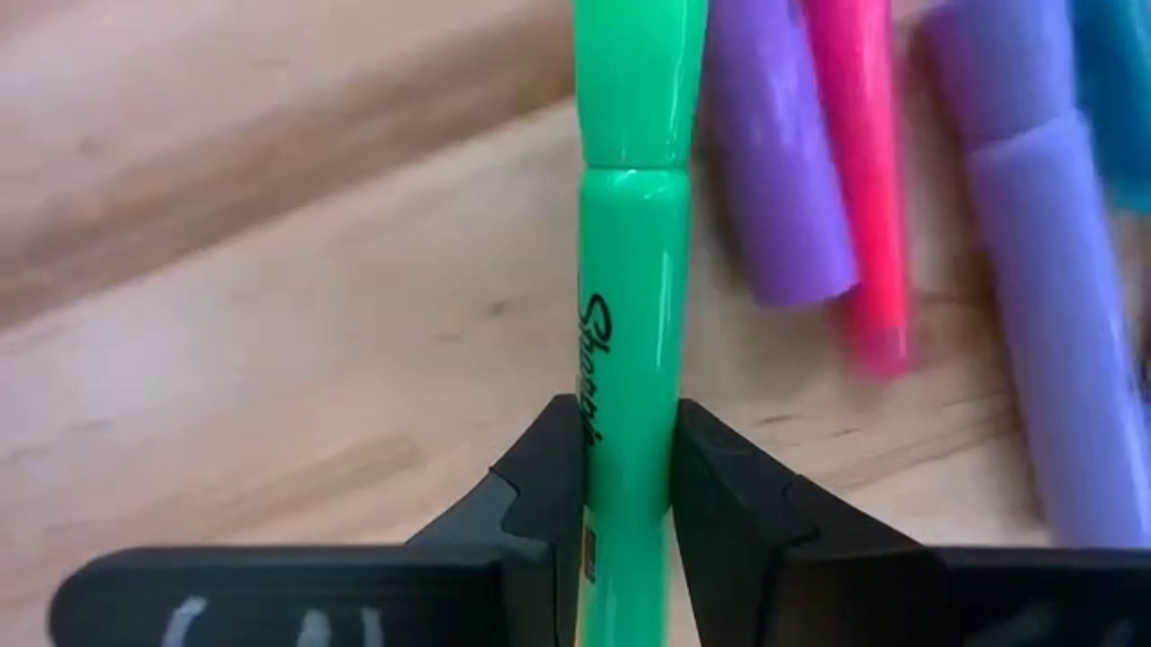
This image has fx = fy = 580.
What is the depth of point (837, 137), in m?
0.098
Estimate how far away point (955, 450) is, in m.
0.128
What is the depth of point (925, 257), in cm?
11.4
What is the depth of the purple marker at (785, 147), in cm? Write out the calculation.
True size ~ 1.6 cm
Opposite edges: (723, 161), (825, 139)
Size in the image = sqrt((825 - 723)**2 + (161 - 139)**2) = 104 px
Depth = focal length * true size / size in the image = 580 * 1.6 / 104 = 8.9 cm
